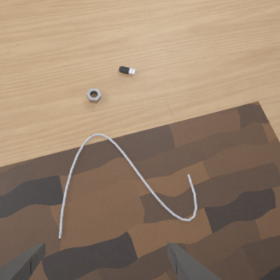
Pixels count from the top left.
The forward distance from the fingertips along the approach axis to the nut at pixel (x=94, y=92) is 32 cm.
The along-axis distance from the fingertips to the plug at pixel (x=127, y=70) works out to 34 cm.
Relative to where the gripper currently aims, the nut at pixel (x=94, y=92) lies 5 cm to the left and 17 cm up.
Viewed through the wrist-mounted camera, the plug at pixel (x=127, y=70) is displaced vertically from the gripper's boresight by 22 cm up.
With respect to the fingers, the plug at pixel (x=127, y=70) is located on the right.
